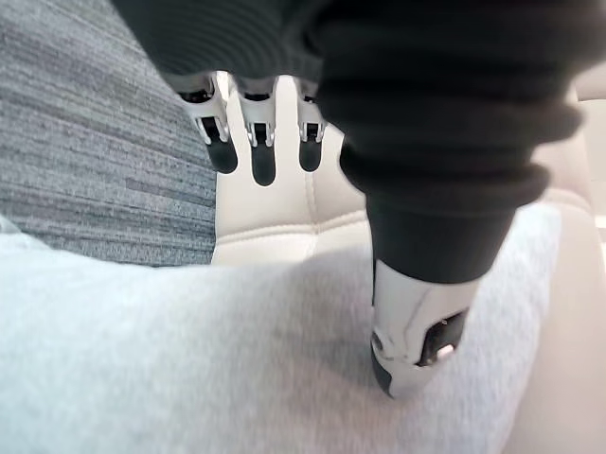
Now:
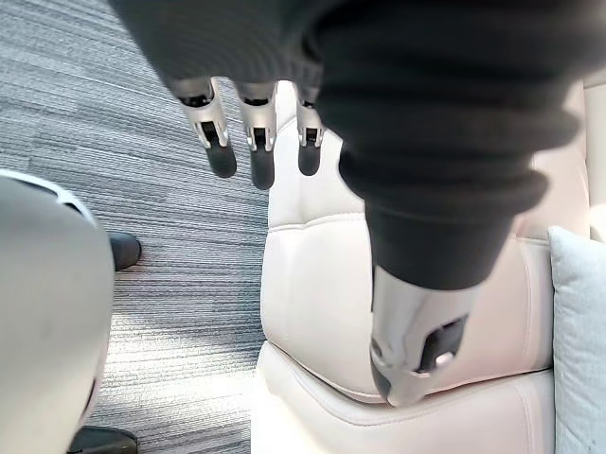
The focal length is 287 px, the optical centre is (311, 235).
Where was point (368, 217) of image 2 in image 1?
on the gripper
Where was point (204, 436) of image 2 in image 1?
out of view
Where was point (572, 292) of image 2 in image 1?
out of view
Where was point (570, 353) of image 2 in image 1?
out of view
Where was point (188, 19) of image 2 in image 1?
on the gripper
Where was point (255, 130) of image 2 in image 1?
on the gripper
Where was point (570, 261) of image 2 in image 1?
out of view
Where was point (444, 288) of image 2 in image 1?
on the gripper
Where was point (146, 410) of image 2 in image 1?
out of view
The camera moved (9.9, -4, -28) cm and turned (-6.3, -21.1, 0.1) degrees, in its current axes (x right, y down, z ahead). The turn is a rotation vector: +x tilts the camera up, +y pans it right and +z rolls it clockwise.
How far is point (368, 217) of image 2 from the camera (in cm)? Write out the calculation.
Match in image 1: it moves with the camera, so can't triangulate
Depth ≈ 7.0 cm
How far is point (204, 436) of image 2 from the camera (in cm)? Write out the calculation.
Match in image 1: out of view, so can't triangulate
Depth ≈ 57.3 cm
